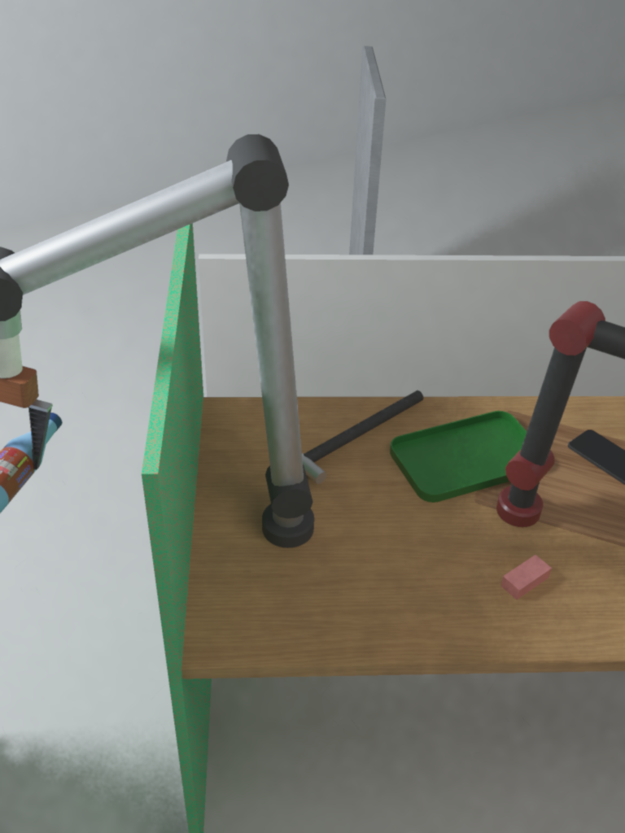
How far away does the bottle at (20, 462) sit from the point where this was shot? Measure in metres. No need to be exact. 1.4 m.
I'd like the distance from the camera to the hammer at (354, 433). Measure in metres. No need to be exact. 1.8 m.
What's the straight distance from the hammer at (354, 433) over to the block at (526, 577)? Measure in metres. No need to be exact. 0.4 m.
